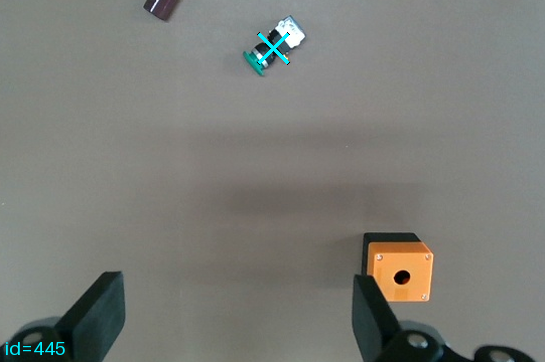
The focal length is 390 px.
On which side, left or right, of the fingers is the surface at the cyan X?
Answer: right
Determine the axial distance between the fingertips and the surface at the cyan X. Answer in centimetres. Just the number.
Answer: 34.8
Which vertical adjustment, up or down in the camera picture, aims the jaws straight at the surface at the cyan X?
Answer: up
